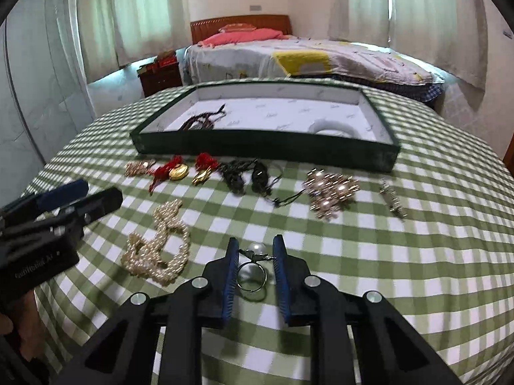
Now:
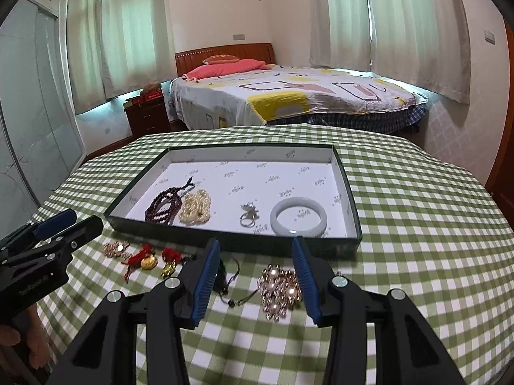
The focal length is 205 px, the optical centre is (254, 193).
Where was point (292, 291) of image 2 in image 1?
[342, 188]
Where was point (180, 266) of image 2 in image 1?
[216, 174]
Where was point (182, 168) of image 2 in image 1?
[210, 103]
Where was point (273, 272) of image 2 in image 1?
[319, 174]
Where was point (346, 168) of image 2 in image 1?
hidden
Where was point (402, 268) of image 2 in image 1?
[437, 190]
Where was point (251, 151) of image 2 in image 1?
[281, 89]
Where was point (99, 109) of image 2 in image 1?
[112, 77]
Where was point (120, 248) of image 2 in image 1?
[145, 164]
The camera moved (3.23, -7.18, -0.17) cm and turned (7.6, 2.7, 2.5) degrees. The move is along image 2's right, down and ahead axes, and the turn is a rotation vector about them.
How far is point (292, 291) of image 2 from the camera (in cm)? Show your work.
Same point in image 1: (342, 188)
Lens distortion: too large to triangulate
Depth ≈ 16.1 cm
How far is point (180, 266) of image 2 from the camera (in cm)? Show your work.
Same point in image 1: (216, 174)
Lens distortion: too large to triangulate
Depth ≈ 20.4 cm
